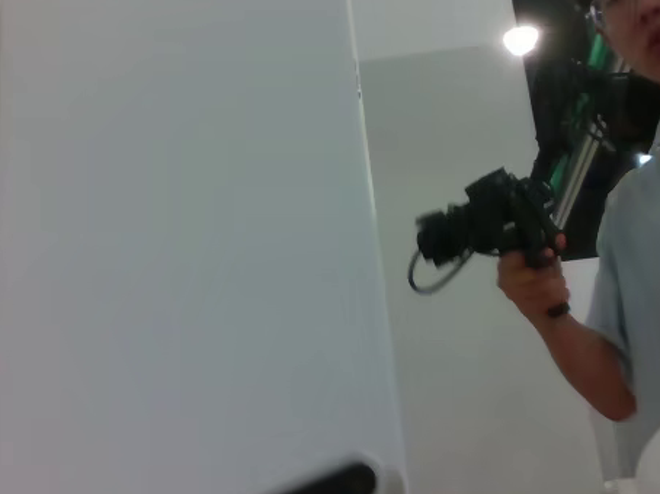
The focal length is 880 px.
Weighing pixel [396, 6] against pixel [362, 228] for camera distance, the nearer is pixel [362, 228].
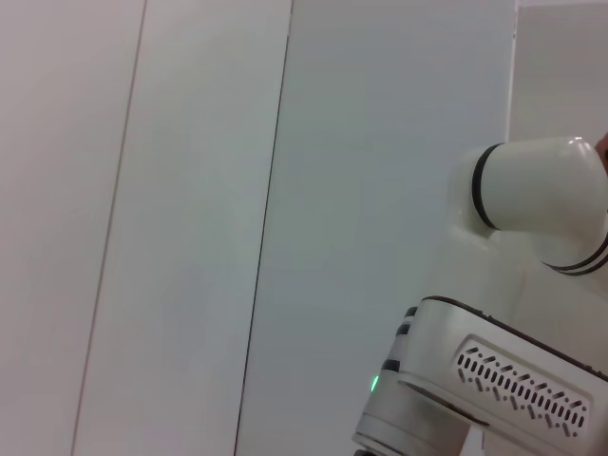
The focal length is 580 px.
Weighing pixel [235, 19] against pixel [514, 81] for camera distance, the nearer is pixel [235, 19].
